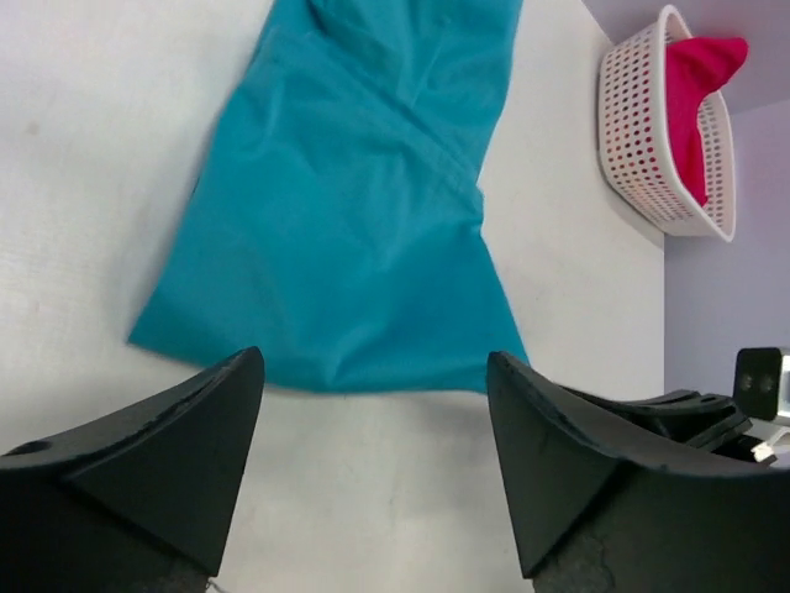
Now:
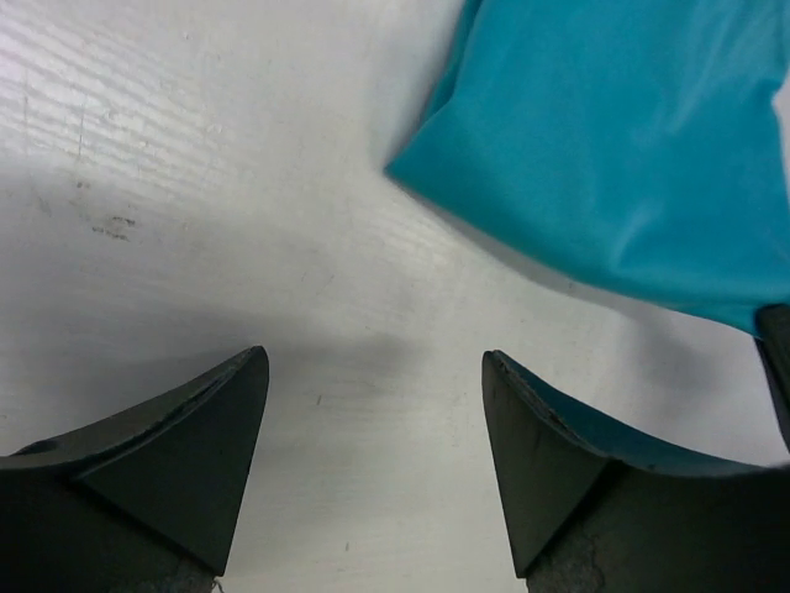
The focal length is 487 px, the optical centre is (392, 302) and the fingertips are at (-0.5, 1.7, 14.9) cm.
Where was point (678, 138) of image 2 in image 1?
[389, 273]
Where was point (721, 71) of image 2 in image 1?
[418, 224]
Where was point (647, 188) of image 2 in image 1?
[362, 313]
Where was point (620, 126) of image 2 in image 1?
[328, 277]
